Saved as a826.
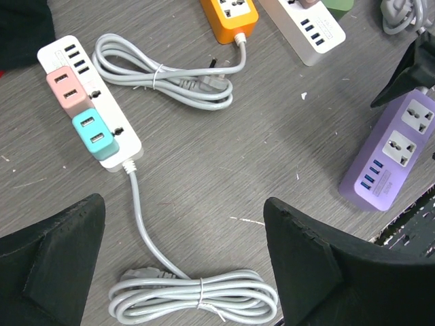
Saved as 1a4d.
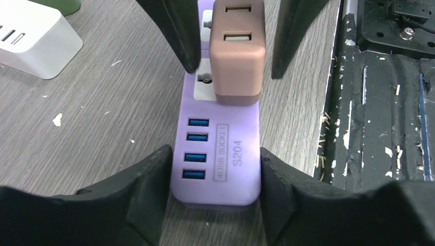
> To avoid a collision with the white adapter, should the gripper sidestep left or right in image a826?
Right.
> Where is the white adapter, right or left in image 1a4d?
Left.
